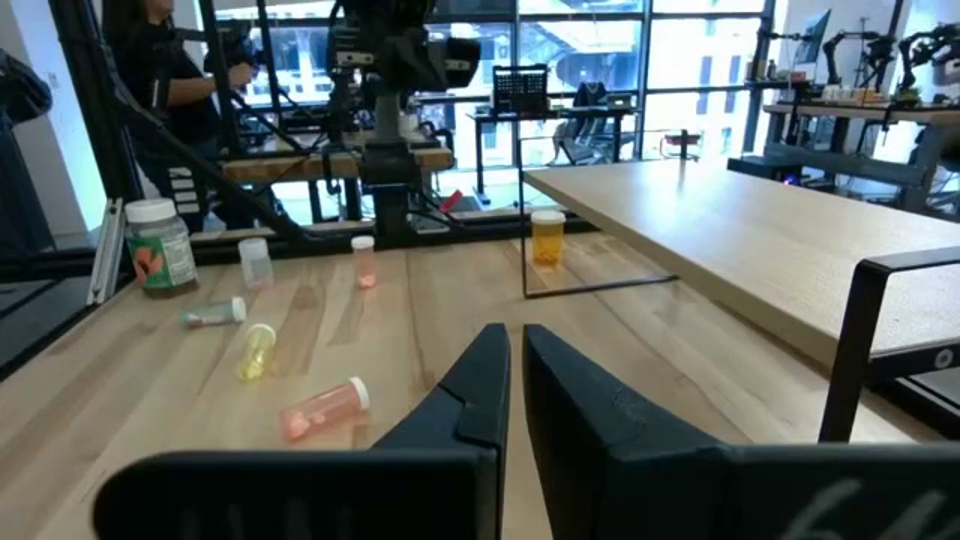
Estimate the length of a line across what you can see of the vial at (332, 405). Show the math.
True size ≈ 6.5 cm
Endpoints: (282, 428), (367, 390)
Size in pixels = √((367 − 282)² + (428 − 390)²) = 93 px
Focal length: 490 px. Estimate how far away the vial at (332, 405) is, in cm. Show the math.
Distance from the camera = focal length × true size / size in pixels = 490 × 6.5 / 93 = 34.2 cm
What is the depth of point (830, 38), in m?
3.408
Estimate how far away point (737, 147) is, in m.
4.373
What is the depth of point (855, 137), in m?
3.366
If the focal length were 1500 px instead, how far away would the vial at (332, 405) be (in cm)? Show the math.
Distance from the camera = focal length × true size / size in pixels = 1500 × 6.5 / 93 = 104.8 cm
